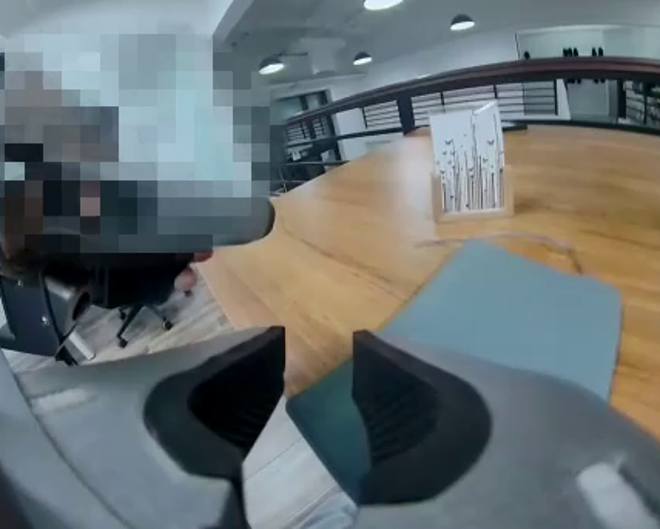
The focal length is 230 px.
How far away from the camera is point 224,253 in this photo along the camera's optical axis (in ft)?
1.216

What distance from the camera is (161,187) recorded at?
7.3 centimetres

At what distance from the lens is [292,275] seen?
0.922 ft

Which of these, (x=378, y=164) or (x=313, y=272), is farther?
(x=378, y=164)

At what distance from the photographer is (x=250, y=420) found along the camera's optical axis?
0.082 metres

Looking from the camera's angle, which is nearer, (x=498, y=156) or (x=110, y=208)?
(x=110, y=208)

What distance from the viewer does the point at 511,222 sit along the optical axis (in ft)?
0.810

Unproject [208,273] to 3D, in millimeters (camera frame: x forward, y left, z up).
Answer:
(331, 182, -19)

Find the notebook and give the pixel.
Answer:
(526, 312)

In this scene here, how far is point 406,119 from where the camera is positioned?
3.268 feet

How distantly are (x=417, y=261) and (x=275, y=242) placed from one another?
8.43 inches

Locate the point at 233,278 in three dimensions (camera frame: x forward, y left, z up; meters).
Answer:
(0.305, 0.130, -0.022)

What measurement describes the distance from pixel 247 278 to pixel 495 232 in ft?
1.021

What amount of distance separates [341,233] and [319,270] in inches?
3.15

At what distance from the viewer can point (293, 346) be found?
20.1 cm

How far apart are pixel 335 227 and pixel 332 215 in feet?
0.157

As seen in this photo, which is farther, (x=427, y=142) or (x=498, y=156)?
(x=427, y=142)

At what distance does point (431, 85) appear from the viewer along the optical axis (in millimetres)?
803
